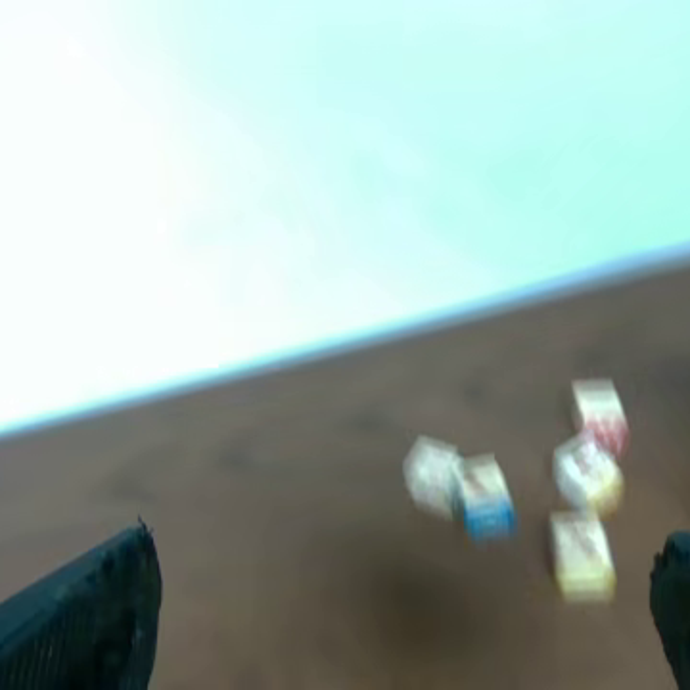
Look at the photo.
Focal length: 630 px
[request] Depth reading at the pale printed cube located at (579, 535)? Answer in a sentence.
[reply] As far as I can tell, the pale printed cube located at (579, 535) is 39.3 cm from the camera.
[request] Planning a pinch grasp on the pale printed cube located at (579, 535): how wide is it? Answer in a sentence.
[reply] From the image, the width of the pale printed cube located at (579, 535) is estimated at 3.3 cm.
